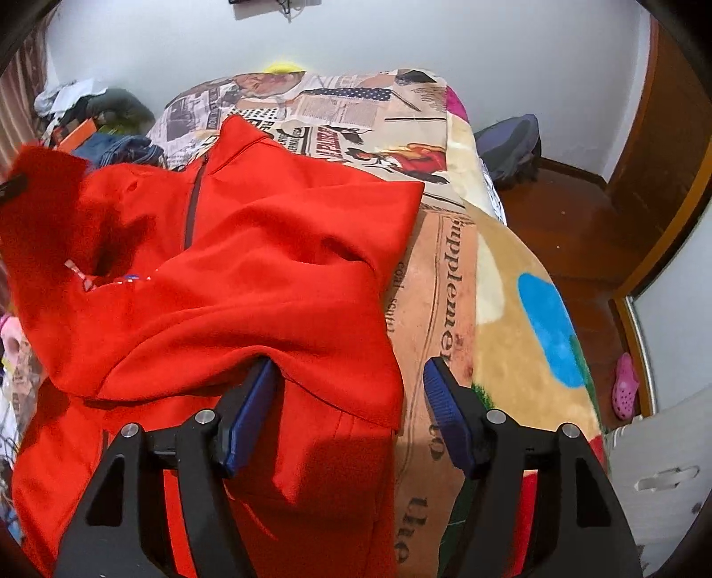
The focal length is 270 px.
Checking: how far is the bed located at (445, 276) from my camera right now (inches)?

7.3

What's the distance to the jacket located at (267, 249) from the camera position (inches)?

6.5

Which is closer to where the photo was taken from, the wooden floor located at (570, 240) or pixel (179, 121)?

pixel (179, 121)

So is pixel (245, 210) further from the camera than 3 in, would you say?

yes

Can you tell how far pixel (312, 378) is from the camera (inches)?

4.3

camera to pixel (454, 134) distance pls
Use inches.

18.6

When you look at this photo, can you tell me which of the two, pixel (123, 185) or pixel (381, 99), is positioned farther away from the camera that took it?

pixel (381, 99)

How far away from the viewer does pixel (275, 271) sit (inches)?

5.8

